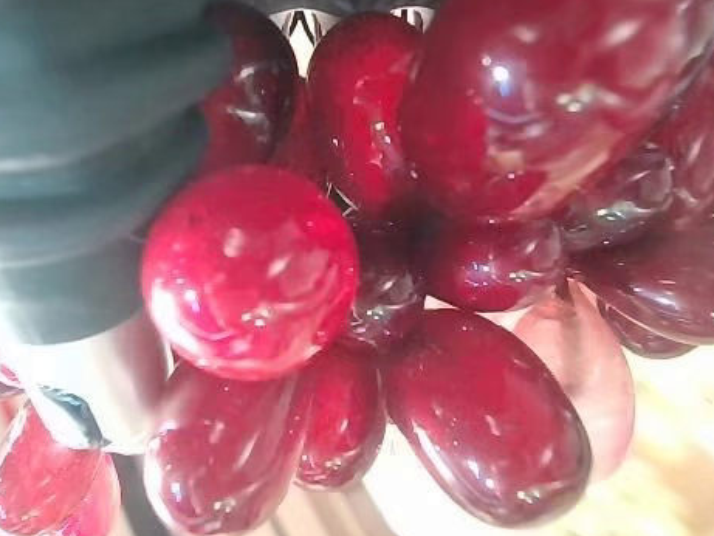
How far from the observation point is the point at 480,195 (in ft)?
0.257

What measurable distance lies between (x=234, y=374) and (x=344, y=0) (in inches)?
2.67

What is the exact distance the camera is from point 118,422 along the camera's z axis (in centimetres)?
7.2

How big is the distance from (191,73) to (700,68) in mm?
69

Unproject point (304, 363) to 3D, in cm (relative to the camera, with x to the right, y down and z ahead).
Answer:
(-0.8, 1.4, 7.2)

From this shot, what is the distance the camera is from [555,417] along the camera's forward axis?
0.260ft

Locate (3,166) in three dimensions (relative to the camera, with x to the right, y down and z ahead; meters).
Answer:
(-0.039, -0.011, 0.051)

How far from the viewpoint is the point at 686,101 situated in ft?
0.274

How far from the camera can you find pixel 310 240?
0.062 meters

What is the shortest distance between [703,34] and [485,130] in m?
0.029

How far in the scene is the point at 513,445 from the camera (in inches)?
3.01

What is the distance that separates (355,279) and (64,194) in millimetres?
38

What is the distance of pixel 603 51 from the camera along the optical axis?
0.214 feet

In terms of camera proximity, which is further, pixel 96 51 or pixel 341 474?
pixel 341 474

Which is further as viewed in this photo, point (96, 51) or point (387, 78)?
point (387, 78)

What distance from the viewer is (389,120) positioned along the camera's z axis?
0.079m

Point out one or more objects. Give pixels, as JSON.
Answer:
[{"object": "grapes", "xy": [453, 240]}]

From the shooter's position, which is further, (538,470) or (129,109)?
(538,470)
